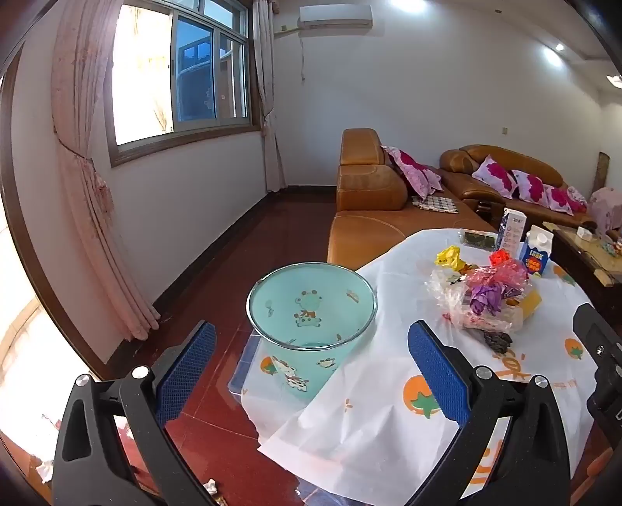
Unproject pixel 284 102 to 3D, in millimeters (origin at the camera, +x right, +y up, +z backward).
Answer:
(-307, 1761, -2344)

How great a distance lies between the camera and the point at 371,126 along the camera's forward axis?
237.2 centimetres

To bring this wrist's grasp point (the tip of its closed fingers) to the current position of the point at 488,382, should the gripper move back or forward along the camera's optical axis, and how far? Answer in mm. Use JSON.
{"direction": "back", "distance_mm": 74}

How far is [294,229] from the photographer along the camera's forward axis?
2.132m

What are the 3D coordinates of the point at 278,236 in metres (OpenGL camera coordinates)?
(-0.280, 0.169, -2.025)

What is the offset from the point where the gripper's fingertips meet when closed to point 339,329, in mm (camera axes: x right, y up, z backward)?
(63, -129, -391)

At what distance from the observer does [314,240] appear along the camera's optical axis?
1918 millimetres

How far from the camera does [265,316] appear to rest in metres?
0.456

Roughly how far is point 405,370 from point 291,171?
276.1cm

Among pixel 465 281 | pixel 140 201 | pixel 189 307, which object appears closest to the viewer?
pixel 465 281

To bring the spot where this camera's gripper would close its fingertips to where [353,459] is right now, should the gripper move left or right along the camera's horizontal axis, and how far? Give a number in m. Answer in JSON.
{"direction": "right", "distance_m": 0.049}

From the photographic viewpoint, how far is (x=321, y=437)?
0.866 ft

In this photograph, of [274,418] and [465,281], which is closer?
[465,281]

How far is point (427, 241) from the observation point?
0.531m

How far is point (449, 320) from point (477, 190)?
1.915 m

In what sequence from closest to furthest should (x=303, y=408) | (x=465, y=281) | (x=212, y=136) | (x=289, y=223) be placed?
1. (x=465, y=281)
2. (x=303, y=408)
3. (x=212, y=136)
4. (x=289, y=223)

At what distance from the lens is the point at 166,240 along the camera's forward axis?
119.2cm

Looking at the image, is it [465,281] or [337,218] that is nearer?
[465,281]

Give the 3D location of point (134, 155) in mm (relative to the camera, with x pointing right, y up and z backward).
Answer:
(-857, 489, -852)

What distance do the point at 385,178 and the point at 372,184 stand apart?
3.74 inches

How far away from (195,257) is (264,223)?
912 mm

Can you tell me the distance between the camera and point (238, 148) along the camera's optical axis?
1.895 metres

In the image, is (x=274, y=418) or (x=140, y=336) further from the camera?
(x=140, y=336)

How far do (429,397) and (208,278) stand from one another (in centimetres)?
151.4

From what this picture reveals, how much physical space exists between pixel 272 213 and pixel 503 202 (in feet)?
7.615

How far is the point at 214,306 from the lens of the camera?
4.124 ft

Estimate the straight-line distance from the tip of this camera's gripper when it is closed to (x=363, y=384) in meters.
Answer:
0.229
